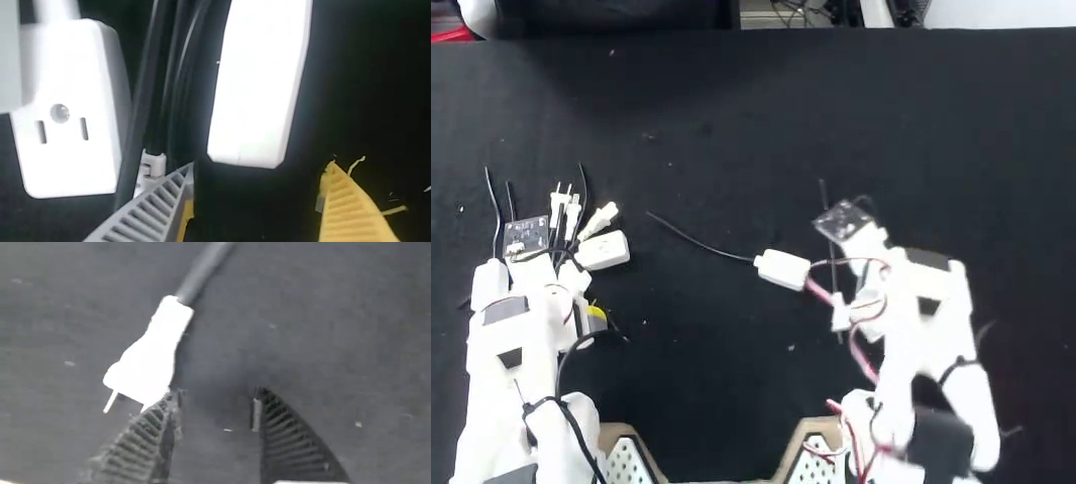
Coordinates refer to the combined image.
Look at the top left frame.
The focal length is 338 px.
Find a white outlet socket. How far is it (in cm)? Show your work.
Position in the image: (63, 116)
Edges: (61, 196), (81, 19)
Span in the image = √((81 − 61)² + (196 − 19)²) = 178 px
Actual span ≈ 5.0 cm
Depth = focal length × actual span ÷ span in the image = 338 × 5.0 ÷ 178 = 9.5 cm
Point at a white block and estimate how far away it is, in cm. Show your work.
Position in the image: (257, 71)
Edges: (221, 51), (303, 65)
Span in the image = √((303 − 221)² + (65 − 51)²) = 83 px
Actual span ≈ 2.0 cm
Depth = focal length × actual span ÷ span in the image = 338 × 2.0 ÷ 83 = 8.1 cm
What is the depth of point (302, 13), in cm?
8.0
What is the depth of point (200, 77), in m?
0.12
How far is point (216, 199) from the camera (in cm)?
12.7
